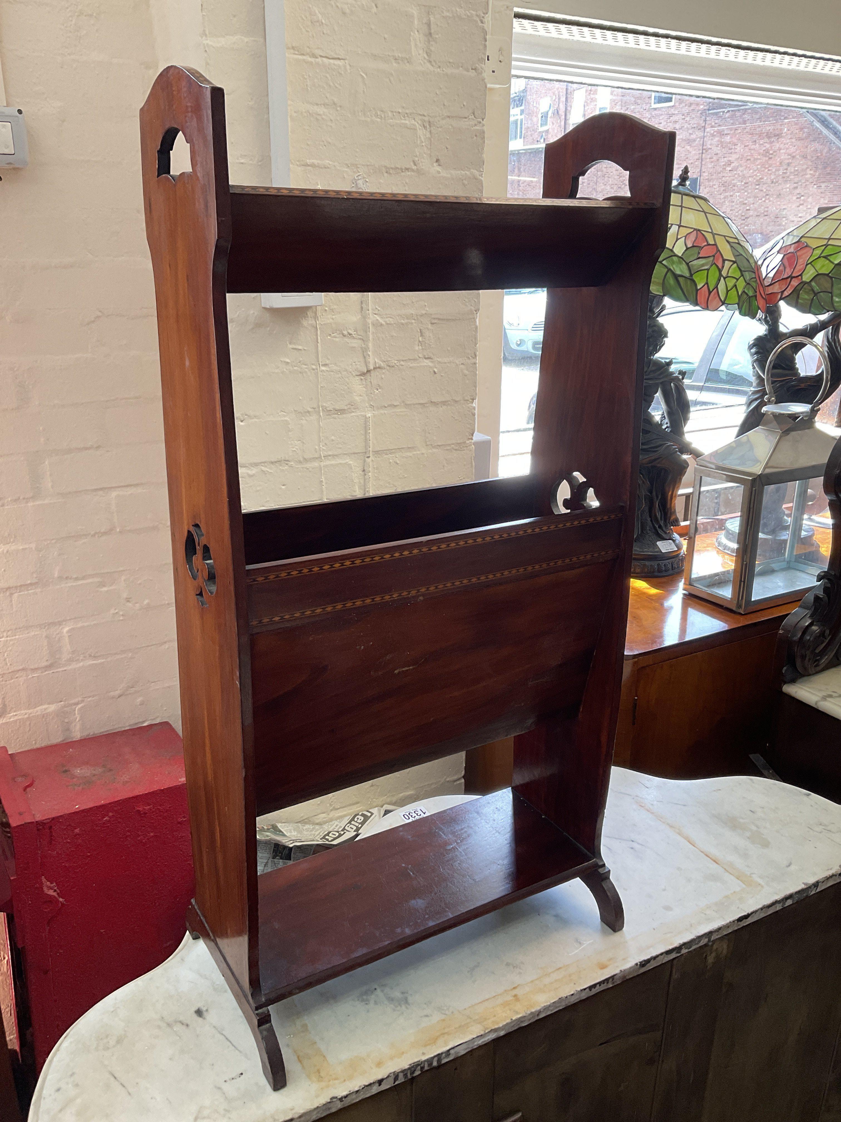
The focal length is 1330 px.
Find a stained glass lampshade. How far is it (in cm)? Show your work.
Position in the image: (707, 257)
Endpoints: (672, 190), (742, 314)
Span in the image = sqrt((742 - 672)**2 + (314 - 190)**2) = 142 px
Real span ~ 20.2 cm
Depth = focal length * real span / span in the image = 1330 * 20.2 / 142 = 189.2 cm
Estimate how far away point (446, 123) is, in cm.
175.5
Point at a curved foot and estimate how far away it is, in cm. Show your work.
Position in the image: (268, 1048)
Endpoints: (259, 1011), (279, 1090)
Span in the image = sqrt((279 - 259)**2 + (1090 - 1011)**2) = 81 px
Real span ~ 7.9 cm
Depth = focal length * real span / span in the image = 1330 * 7.9 / 81 = 129.7 cm
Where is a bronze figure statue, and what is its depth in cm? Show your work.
Position in the image: (660, 457)
Endpoints: (658, 576), (663, 297)
Span in the image = sqrt((663 - 658)**2 + (576 - 297)**2) = 279 px
Real span ~ 42.7 cm
Depth = focal length * real span / span in the image = 1330 * 42.7 / 279 = 203.6 cm
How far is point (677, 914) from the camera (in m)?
1.458
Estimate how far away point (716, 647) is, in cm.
190.1
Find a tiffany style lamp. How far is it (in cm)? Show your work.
Position in the image: (705, 285)
Endpoints: (645, 575), (689, 170)
Span in the image = sqrt((689 - 645)**2 + (575 - 170)**2) = 407 px
Real span ~ 58.1 cm
Depth = focal length * real span / span in the image = 1330 * 58.1 / 407 = 189.9 cm
